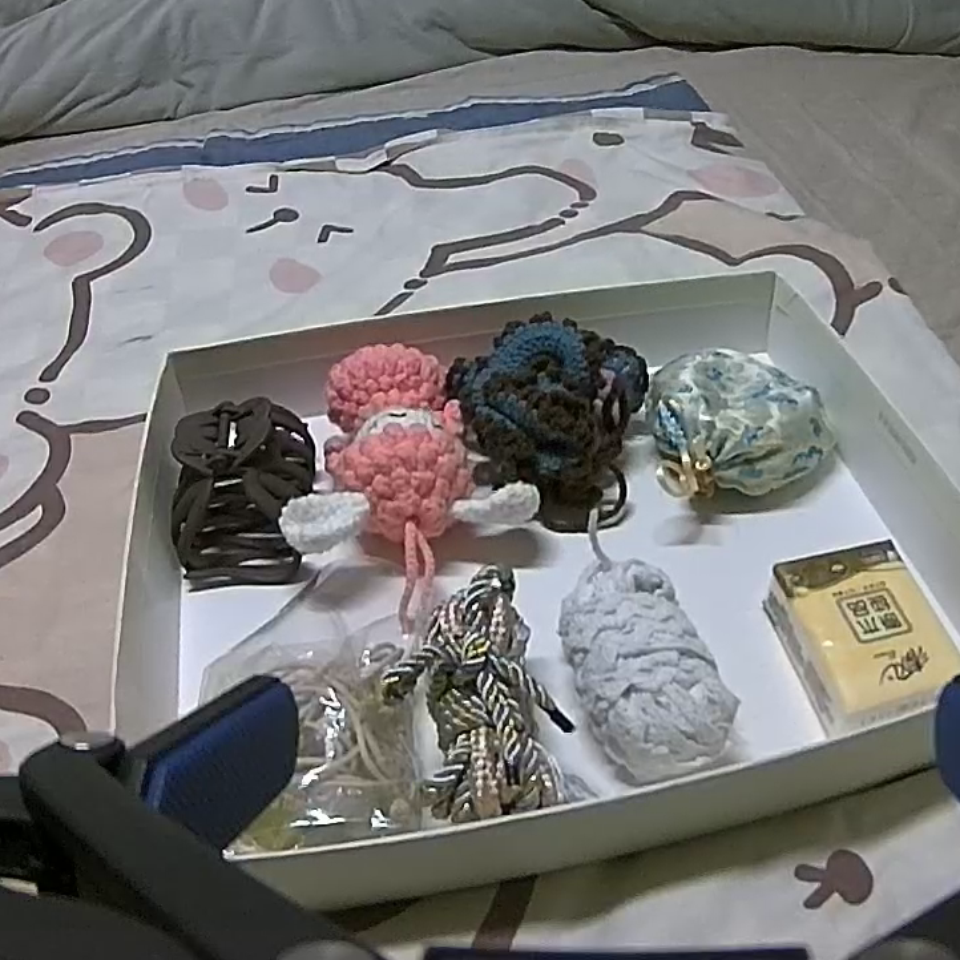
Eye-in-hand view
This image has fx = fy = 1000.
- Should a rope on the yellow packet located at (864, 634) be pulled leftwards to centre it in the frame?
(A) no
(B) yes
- B
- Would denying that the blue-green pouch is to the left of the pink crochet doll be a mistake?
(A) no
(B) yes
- A
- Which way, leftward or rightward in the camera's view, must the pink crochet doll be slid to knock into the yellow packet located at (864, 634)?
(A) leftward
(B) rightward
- B
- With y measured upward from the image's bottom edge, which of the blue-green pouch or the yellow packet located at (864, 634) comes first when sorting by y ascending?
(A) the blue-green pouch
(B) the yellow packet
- B
